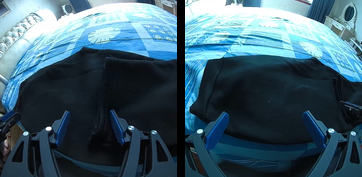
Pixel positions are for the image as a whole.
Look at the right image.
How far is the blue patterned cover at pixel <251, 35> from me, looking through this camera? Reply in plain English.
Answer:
33.0 centimetres from the camera.
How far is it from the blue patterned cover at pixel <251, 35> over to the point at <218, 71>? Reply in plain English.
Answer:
I'd say 25.2 centimetres.
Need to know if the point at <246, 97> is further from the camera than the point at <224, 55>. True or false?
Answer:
false
